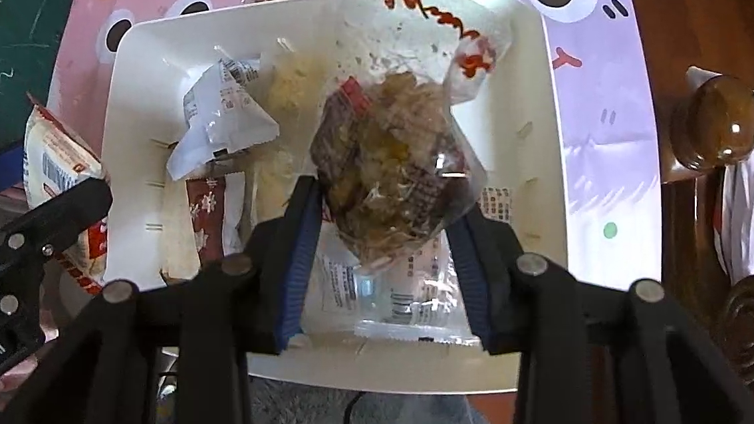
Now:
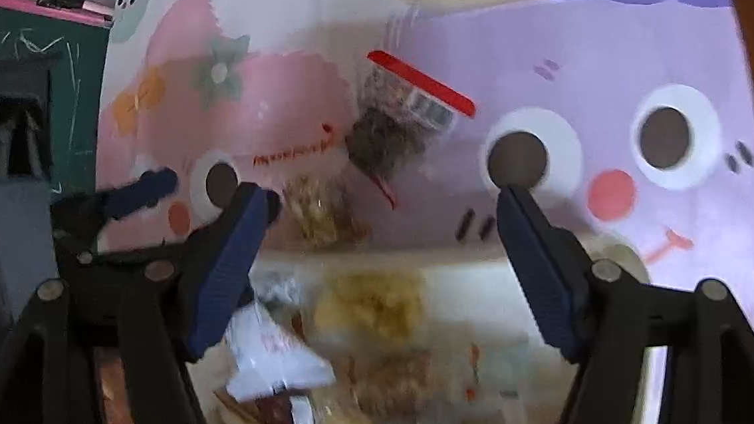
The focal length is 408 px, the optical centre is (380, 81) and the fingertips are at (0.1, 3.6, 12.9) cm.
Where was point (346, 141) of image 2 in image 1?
out of view
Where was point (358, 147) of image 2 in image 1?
out of view
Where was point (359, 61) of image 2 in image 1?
out of view
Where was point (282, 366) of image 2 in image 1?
[232, 124]
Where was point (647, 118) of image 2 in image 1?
out of view
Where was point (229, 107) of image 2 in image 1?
out of view
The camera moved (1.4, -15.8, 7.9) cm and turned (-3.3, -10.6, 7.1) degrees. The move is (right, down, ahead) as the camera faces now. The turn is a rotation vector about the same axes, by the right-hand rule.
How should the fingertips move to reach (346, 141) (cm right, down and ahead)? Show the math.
In image 1: out of view, so can't triangulate
Depth ≈ 29.0 cm
Right of the camera = (x - centre x) · depth / focal length = (346 - 380) · 29.0 / 408 = -2.4 cm
Down from the camera = (y - centre y) · depth / focal length = (141 - 81) · 29.0 / 408 = 4.3 cm
From the fingertips = (right, down, depth) - fingertips = (-2.4, 4.3, 29.0) - (0.1, 3.6, 12.9) = (-2.5, 0.7, 16.1) cm
Would closing now pinch that exact spot? no
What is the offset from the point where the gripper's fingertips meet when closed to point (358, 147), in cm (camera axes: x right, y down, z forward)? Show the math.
In image 1: out of view, so can't triangulate
Depth ≈ 27.8 cm
Right of the camera = (x - centre x) · depth / focal length = (358 - 380) · 27.8 / 408 = -1.5 cm
Down from the camera = (y - centre y) · depth / focal length = (147 - 81) · 27.8 / 408 = 4.5 cm
From the fingertips = (right, down, depth) - fingertips = (-1.5, 4.5, 27.8) - (0.1, 3.6, 12.9) = (-1.6, 0.9, 14.9) cm
Would closing now pinch that exact spot? no
